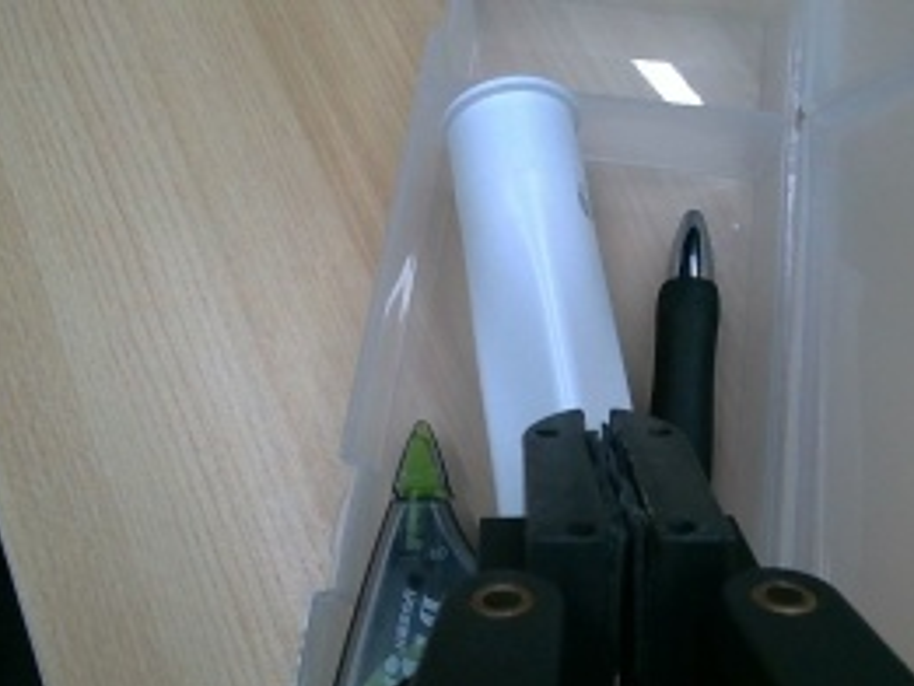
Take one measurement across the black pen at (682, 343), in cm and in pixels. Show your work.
True size: about 1.1 cm
Edges: (656, 342), (715, 345)
Apparent size = sqrt((715 - 656)^2 + (345 - 342)^2) = 59 px
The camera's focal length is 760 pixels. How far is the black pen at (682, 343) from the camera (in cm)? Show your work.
Depth = focal length * true size / apparent size = 760 * 1.1 / 59 = 14.2 cm
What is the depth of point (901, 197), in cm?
15.7
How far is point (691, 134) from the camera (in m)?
0.162
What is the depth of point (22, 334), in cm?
15.1
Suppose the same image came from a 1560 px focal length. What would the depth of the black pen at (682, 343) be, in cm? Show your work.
Depth = focal length * true size / apparent size = 1560 * 1.1 / 59 = 29.1 cm
